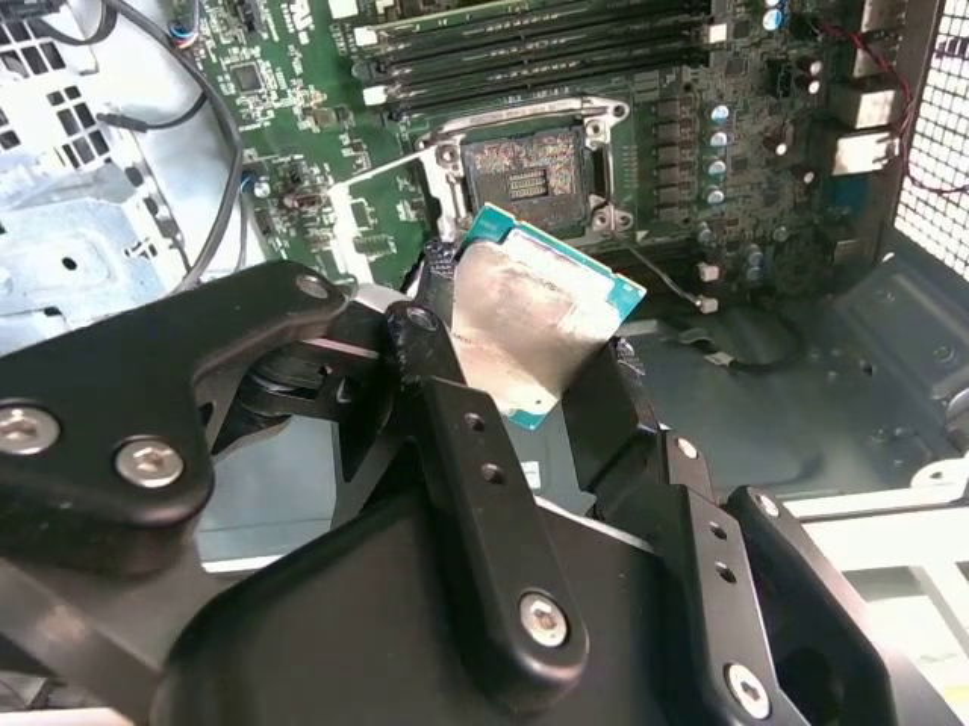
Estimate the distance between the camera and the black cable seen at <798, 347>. 0.305 metres.
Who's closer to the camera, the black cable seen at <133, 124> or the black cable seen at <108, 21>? The black cable seen at <108, 21>.
